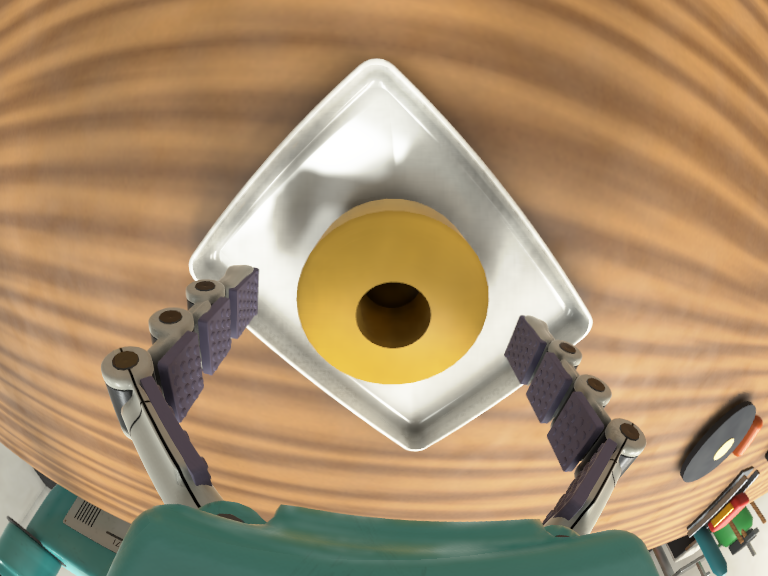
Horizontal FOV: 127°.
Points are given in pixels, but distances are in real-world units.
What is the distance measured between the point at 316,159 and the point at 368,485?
0.248 metres

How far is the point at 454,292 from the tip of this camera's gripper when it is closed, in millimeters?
35

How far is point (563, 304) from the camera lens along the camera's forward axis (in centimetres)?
18.5

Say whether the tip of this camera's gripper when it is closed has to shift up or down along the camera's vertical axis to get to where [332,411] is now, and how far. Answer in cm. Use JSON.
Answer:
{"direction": "down", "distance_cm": 7.1}

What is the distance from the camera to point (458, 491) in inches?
10.28

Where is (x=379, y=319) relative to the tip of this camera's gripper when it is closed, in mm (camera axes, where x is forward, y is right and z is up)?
(3, -4, -2)

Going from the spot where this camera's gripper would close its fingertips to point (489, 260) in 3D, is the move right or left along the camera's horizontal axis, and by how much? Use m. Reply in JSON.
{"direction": "right", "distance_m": 0.053}

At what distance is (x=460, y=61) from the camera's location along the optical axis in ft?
0.453

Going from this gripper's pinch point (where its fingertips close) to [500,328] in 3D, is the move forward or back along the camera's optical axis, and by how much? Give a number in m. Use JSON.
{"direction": "forward", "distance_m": 0.042}

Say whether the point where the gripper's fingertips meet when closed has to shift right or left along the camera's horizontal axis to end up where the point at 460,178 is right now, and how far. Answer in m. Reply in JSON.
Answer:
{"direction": "right", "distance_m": 0.035}

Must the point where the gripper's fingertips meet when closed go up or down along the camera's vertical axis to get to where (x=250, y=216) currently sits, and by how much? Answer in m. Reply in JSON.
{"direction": "up", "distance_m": 0.048}

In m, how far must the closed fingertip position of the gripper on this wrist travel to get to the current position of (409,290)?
0.019

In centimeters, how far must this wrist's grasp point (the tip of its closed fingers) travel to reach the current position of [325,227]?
5.6

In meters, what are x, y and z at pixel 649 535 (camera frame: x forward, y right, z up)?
(0.370, 0.469, -0.437)

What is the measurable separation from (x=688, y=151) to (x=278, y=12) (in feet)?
0.818

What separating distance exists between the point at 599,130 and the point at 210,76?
0.676 feet

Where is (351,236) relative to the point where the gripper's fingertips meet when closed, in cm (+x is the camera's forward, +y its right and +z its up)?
(-2.9, -1.4, 3.0)

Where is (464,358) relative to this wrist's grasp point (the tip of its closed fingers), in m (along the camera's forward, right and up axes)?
(0.050, 0.046, -0.030)

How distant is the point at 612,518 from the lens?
0.313m

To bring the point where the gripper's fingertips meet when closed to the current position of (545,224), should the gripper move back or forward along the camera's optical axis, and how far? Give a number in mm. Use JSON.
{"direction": "forward", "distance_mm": 21}
